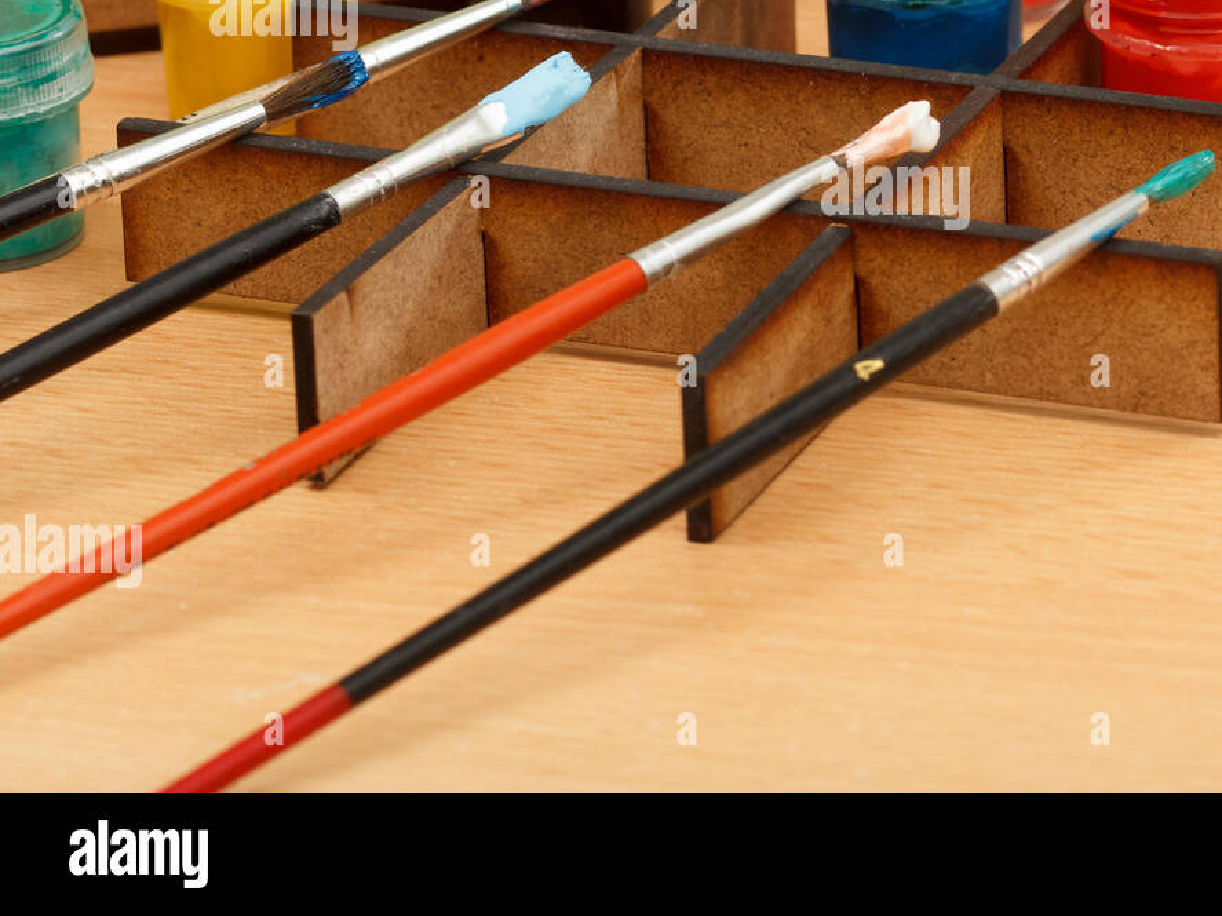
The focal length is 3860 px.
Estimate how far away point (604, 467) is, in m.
0.557
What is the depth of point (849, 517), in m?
0.547
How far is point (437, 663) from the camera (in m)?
0.517
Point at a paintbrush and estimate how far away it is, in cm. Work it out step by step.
Position in the image: (715, 469)
Opposite edges: (163, 791), (1210, 153)
Span in pixels = sqrt((1210 - 163)^2 + (791 - 153)^2) = 1226 px
Actual span ≈ 16.6 cm
Distance from the camera = focal length * actual span / span in pixels = 3860 * 16.6 / 1226 = 52.3 cm
